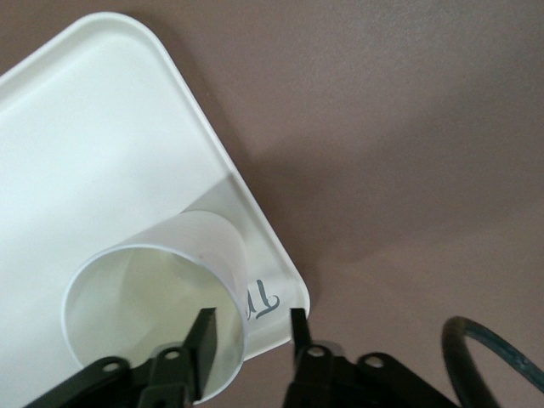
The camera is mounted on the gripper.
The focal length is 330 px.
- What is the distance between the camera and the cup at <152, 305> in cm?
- Approx. 18.4 cm.
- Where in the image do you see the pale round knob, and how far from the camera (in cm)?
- Not found.
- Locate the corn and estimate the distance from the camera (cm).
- Not visible.
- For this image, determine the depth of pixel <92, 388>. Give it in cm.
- Approx. 9.7 cm.
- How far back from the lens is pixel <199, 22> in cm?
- Approx. 17.7 cm.
